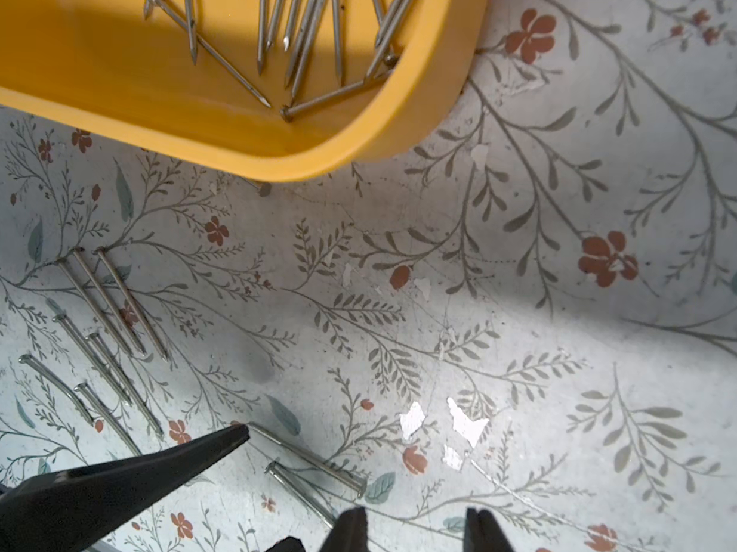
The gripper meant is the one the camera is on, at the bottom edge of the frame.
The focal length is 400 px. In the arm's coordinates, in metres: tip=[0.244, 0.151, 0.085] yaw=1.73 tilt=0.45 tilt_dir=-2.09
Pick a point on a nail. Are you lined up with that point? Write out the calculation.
Nail: pixel (28, 360)
Where the gripper would land: (492, 394)
Gap right in the picture ~ -0.338 m
Gap up in the picture ~ -0.027 m, ignoring height (the point only appears above the landing spot because of the viewpoint)
Picture right, in the arm's axes = (cos(yaw), sin(yaw)) = (cos(1.73), sin(1.73)) = (-0.159, 0.987)
Picture up, in the arm's axes = (-sin(yaw), cos(yaw)) = (-0.987, -0.159)
Move = gap right * picture right + gap up * picture up = -0.338 * (-0.159, 0.987) + (-0.027) * (-0.987, -0.159) = (0.080, -0.329) m
New position = tip + move = (0.244, 0.151) + (0.080, -0.329) = (0.324, -0.178) m
Length of the move = sqrt(0.080**2 + (-0.329)**2) = 0.339 m
Lined up (within 0.02 m)? 0.339 >= 0.02, so no
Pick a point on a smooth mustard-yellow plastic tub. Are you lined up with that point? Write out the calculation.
Smooth mustard-yellow plastic tub: pixel (21, 27)
Where the gripper would land: (492, 394)
Gap right in the picture ~ -0.225 m
Gap up in the picture ~ 0.152 m
Picture right, in the arm's axes = (cos(yaw), sin(yaw)) = (cos(1.73), sin(1.73)) = (-0.159, 0.987)
Picture up, in the arm's axes = (-sin(yaw), cos(yaw)) = (-0.987, -0.159)
Move = gap right * picture right + gap up * picture up = -0.225 * (-0.159, 0.987) + 0.152 * (-0.987, -0.159) = (-0.114, -0.246) m
New position = tip + move = (0.244, 0.151) + (-0.114, -0.246) = (0.130, -0.095) m
Length of the move = sqrt((-0.114)**2 + (-0.246)**2) = 0.271 m
Lined up (within 0.02 m)? 0.271 >= 0.02, so no
